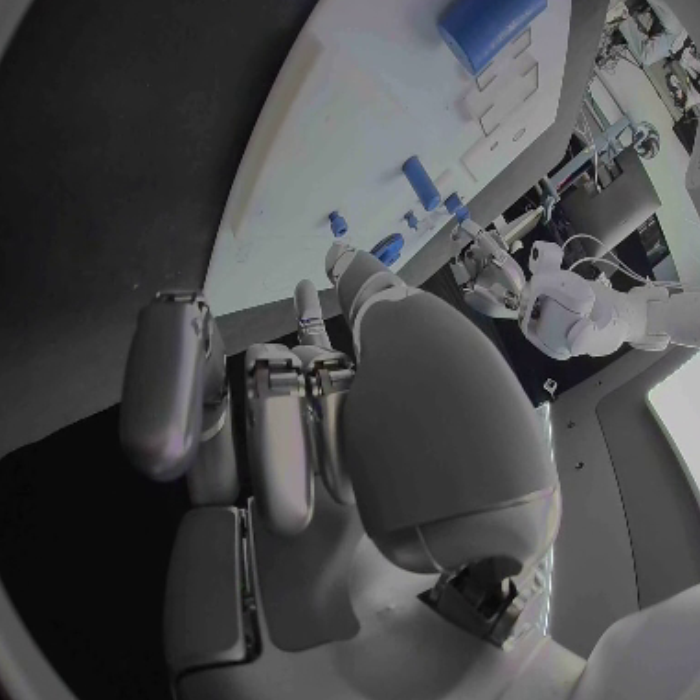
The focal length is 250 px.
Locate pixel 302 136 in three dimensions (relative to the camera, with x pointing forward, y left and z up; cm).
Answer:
(10.7, 2.6, 8.7)

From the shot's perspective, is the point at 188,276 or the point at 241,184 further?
the point at 188,276

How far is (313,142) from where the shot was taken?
11.4 cm

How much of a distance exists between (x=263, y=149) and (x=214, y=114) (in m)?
0.030

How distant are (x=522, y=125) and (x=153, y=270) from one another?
15.72 inches

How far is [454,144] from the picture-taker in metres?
0.197

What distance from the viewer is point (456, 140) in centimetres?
19.4

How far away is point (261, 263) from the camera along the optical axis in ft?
0.682

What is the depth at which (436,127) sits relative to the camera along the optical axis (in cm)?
16.2

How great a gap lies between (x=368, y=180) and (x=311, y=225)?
52 mm

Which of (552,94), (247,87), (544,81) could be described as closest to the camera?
(247,87)

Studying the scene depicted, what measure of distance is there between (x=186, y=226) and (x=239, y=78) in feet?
0.278

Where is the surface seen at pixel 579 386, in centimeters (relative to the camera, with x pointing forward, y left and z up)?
(182.9, -231.0, -36.6)

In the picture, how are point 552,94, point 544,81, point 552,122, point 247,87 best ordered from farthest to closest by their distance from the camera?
point 552,122 > point 552,94 > point 544,81 > point 247,87

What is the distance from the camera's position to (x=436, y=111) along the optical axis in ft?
0.477

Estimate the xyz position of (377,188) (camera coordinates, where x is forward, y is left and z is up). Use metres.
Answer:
(0.184, -0.021, 0.106)

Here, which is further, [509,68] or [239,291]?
[239,291]

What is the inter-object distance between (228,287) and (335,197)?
11.8 cm

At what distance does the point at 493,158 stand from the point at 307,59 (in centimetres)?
29.1

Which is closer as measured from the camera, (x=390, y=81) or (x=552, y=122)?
(x=390, y=81)

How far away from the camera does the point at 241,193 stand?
12.6 cm

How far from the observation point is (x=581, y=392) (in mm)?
1756

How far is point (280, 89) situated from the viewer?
0.088 m
